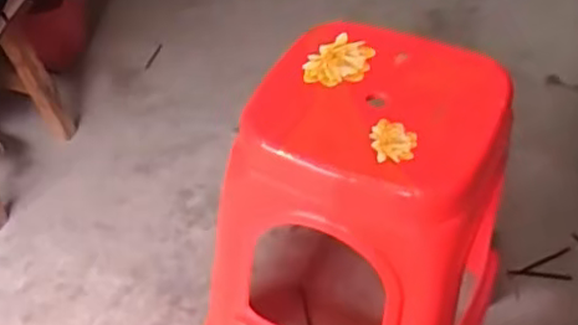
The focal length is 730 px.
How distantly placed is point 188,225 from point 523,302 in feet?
1.954

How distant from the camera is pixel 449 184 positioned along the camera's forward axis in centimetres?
81.1

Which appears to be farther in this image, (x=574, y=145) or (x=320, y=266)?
(x=574, y=145)

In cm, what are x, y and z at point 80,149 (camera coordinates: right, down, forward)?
(-44.0, -2.8, 150.2)

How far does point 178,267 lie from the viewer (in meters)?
1.300

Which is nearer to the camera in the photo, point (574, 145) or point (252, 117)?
point (252, 117)

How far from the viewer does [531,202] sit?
142.2cm

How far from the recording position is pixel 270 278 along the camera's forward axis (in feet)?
4.330

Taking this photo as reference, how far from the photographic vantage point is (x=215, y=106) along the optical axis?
1.593 m

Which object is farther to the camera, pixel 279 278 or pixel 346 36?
pixel 279 278

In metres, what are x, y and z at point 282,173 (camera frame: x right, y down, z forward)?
(-0.008, 0.013, 0.875)

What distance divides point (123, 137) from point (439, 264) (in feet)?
2.855

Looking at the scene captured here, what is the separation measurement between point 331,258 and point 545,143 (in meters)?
0.475

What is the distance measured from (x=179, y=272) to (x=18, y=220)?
0.356 meters

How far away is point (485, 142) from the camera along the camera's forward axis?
822 mm

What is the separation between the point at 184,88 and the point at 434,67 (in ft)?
2.595

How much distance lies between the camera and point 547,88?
5.339ft

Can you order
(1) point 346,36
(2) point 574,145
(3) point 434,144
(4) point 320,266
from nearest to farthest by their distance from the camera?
1. (3) point 434,144
2. (1) point 346,36
3. (4) point 320,266
4. (2) point 574,145

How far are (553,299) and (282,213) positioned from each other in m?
0.562

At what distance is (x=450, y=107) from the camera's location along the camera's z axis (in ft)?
2.899

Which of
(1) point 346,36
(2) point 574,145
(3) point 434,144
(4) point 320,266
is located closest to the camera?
(3) point 434,144

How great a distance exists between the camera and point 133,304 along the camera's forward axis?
123.2 centimetres

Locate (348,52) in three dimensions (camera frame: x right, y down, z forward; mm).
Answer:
(75, -142, 973)
